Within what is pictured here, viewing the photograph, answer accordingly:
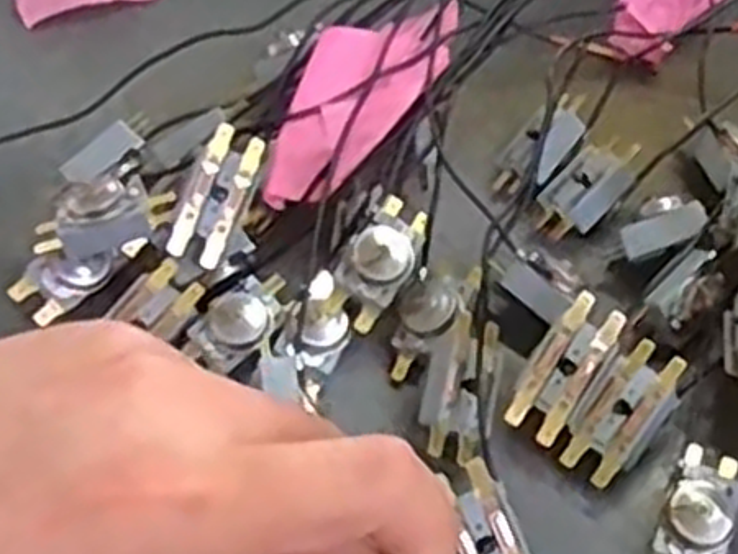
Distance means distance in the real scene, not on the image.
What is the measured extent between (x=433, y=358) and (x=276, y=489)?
0.840ft

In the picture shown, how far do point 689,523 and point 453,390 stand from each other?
0.10 metres

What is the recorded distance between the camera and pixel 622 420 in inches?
16.67

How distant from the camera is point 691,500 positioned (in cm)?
39.7

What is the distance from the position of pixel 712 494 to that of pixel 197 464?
0.26m

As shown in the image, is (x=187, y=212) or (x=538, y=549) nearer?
(x=538, y=549)

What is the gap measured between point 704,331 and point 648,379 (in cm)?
4.6

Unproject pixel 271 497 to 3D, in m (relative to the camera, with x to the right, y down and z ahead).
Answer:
(-0.017, 0.040, 0.201)

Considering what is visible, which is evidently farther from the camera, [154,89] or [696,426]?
[154,89]

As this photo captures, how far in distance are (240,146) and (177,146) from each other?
58 millimetres

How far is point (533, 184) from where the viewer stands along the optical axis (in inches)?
19.73

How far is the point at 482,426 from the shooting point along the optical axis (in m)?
0.44

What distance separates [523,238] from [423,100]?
0.261 feet

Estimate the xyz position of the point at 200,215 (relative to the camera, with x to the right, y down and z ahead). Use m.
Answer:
(-0.070, -0.026, 0.474)

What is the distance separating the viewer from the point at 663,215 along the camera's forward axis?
1.529 feet

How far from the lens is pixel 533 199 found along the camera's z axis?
1.644 feet

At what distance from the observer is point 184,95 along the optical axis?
55.4 cm

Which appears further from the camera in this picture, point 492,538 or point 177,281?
point 177,281

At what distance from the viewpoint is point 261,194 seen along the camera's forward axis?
1.592ft

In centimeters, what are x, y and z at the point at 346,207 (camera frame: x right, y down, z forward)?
(-0.9, -3.2, 50.6)

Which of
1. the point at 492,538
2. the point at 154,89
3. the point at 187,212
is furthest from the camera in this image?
the point at 154,89

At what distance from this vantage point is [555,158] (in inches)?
19.84

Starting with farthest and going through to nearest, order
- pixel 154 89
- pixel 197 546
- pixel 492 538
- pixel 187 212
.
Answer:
pixel 154 89
pixel 187 212
pixel 492 538
pixel 197 546
